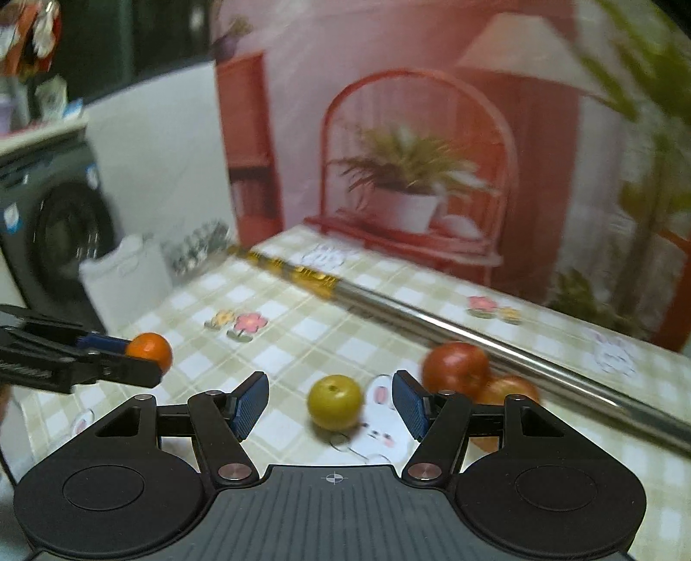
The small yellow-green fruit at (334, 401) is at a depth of ten inches.
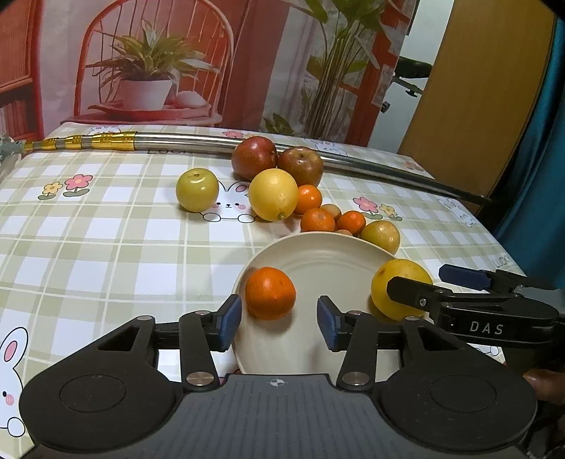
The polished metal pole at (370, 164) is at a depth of seventeen inches.
